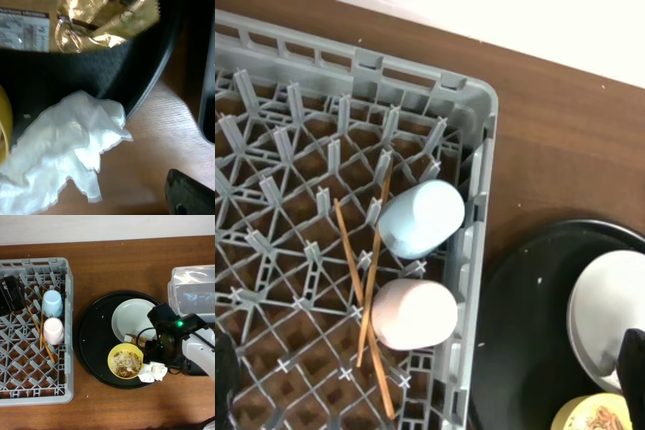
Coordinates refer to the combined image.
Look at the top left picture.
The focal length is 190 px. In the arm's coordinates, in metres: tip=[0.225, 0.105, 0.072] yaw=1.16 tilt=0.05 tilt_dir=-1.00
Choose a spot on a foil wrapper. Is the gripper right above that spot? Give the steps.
Foil wrapper: pixel (28, 21)
Where the gripper would land: (80, 149)
Offset right in the image ≈ -0.032 m
Offset up in the image ≈ 0.068 m
Image right, in the arm's axes = (cos(yaw), sin(yaw)) = (cos(1.16), sin(1.16)) = (0.399, 0.917)
Image up, in the arm's axes = (-sin(yaw), cos(yaw)) = (-0.917, 0.399)
Move = offset right × image right + offset up × image up = -0.032 × (0.399, 0.917) + 0.068 × (-0.917, 0.399) = (-0.075, -0.002) m
Goal = tip + move = (0.225, 0.105) + (-0.075, -0.002) = (0.150, 0.103) m
Distance to move = √((-0.075)² + (-0.002)²) = 0.075 m
Lined up (within 0.02 m)? 0.075 ≥ 0.02, so no
